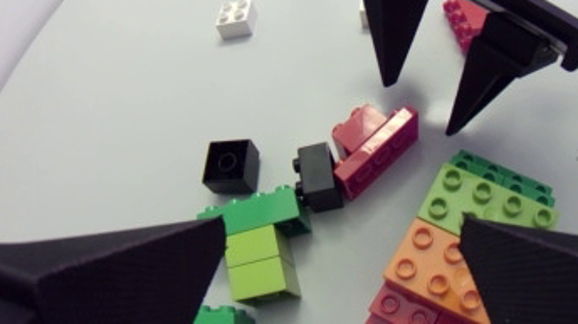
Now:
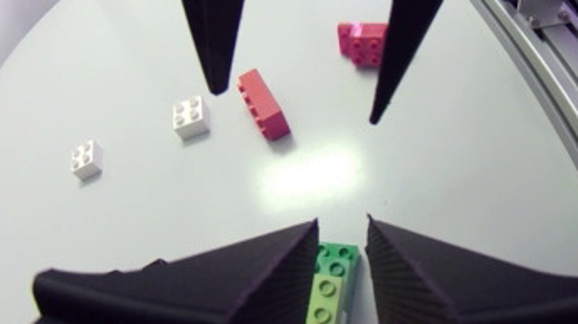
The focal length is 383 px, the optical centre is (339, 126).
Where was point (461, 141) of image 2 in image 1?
out of view
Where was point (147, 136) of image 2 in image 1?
[315, 13]
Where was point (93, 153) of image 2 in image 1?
[248, 12]
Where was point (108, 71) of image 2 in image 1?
out of view
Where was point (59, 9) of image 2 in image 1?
out of view
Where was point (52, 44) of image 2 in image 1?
out of view
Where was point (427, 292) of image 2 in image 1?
on the gripper
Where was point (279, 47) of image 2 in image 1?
out of view
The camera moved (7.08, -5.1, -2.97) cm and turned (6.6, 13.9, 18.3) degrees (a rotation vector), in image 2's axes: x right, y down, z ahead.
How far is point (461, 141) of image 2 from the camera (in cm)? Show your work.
Match in image 1: out of view, so can't triangulate
Depth by eye ≈ 30.4 cm
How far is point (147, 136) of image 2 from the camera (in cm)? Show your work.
Match in image 1: (315, 13)
Lens distortion: too large to triangulate
Depth by eye ≈ 36.0 cm
